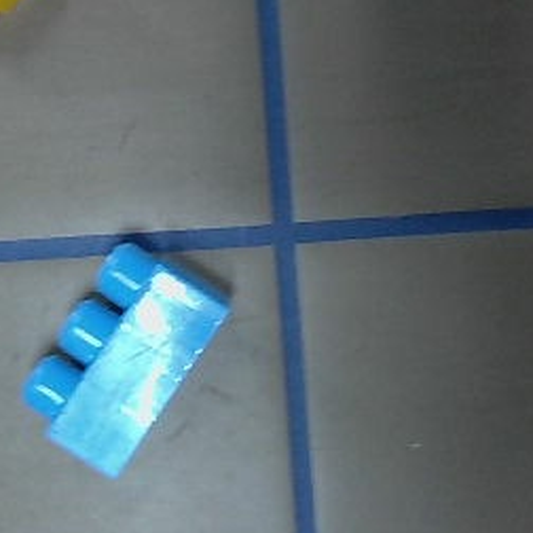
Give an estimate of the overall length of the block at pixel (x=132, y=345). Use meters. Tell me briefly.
Lengthwise, the block at pixel (x=132, y=345) comes in at around 0.095 meters.
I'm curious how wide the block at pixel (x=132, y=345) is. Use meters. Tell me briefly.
To fit around the block at pixel (x=132, y=345), the fingers should spread 0.057 meters.
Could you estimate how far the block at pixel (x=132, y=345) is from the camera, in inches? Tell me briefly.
The block at pixel (x=132, y=345) has a depth from the camera of 17.1 inches.
